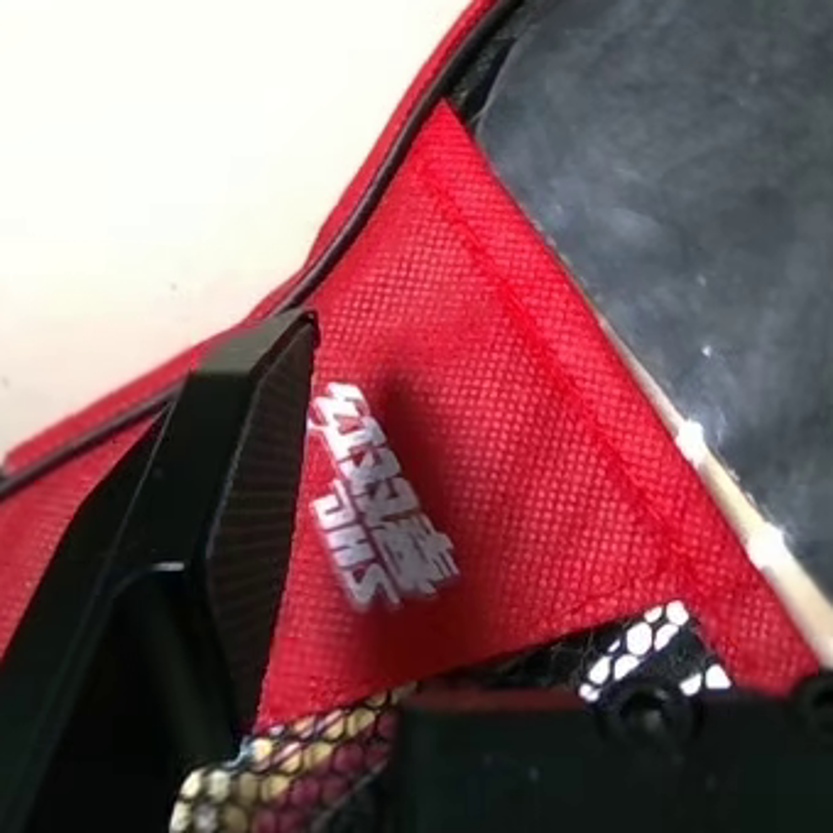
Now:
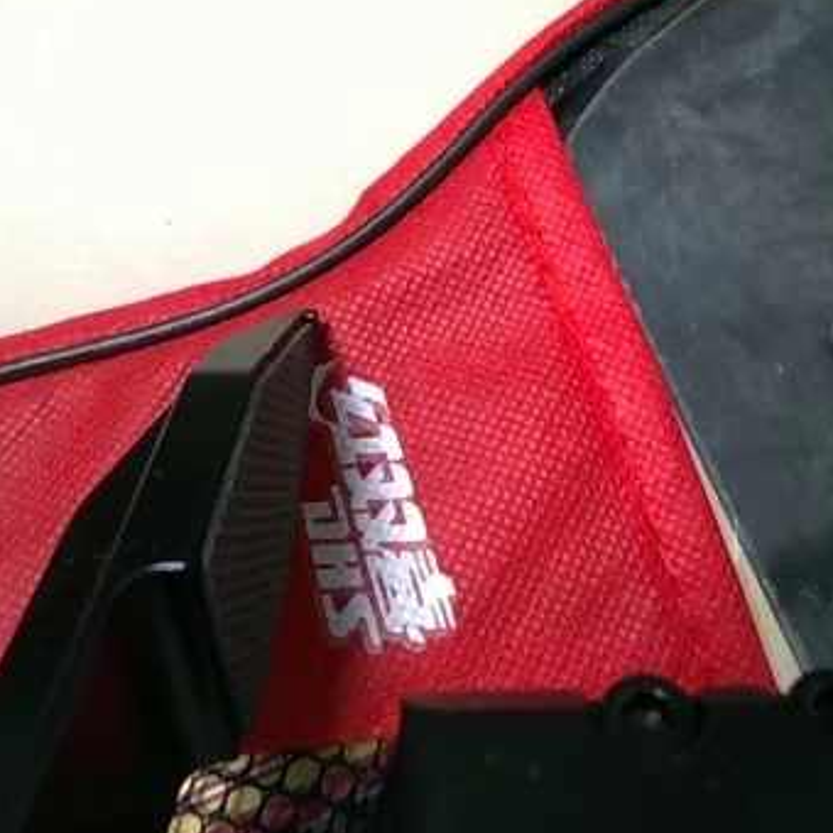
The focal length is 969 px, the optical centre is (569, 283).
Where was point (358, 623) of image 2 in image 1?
[377, 588]
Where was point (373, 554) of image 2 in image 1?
[377, 529]
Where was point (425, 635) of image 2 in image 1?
[434, 586]
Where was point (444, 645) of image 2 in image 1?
[453, 591]
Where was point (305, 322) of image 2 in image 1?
on the gripper
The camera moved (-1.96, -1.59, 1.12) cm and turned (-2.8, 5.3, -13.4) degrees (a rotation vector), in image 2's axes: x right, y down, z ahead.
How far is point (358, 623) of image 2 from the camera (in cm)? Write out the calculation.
Same point in image 1: (377, 588)
Lens distortion: small
Without the rotation = (377, 588) rotated by (2.8, -5.3, 13.4) degrees = (224, 481)
Parallax in y = 481 - 623 = -142 px
Pixels from centre = 481 - 283 = 198 px
Depth = (focal length * move down - pixels from centre * move ahead) / parallax = (969 * (-1.59) - 198 * 1.12) / (-142) = (-1540.71 - 221.76) / (-142) = -1762.47 / (-142) = 12.4 cm
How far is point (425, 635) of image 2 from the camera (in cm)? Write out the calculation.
Same point in image 1: (434, 586)
Lens distortion: small
Without the rotation = (434, 586) rotated by (2.8, -5.3, 13.4) degrees = (282, 491)
Parallax in y = 491 - 635 = -144 px
Pixels from centre = 491 - 283 = 208 px
Depth = (focal length * move down - pixels from centre * move ahead) / parallax = (969 * (-1.59) - 208 * 1.12) / (-144) = (-1540.71 - 232.96) / (-144) = -1773.67 / (-144) = 12.3 cm
